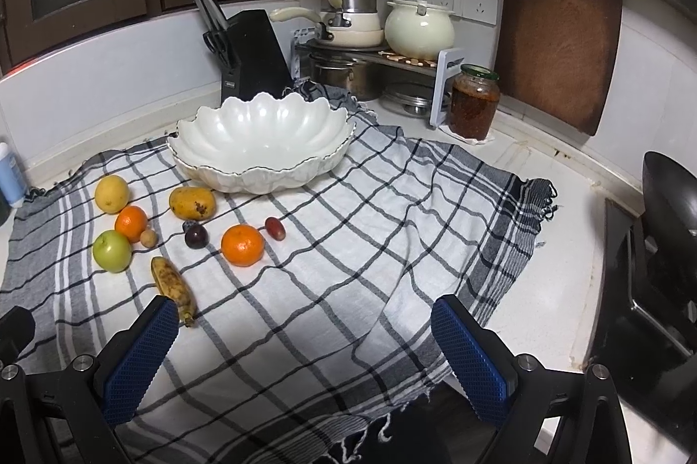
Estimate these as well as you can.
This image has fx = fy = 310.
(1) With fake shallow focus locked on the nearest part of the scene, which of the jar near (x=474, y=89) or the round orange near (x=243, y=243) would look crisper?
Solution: The round orange.
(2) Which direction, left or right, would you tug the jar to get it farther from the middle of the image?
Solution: Right.
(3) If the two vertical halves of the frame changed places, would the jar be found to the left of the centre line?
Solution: Yes.
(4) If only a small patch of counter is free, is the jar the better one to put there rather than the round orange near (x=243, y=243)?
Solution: No.
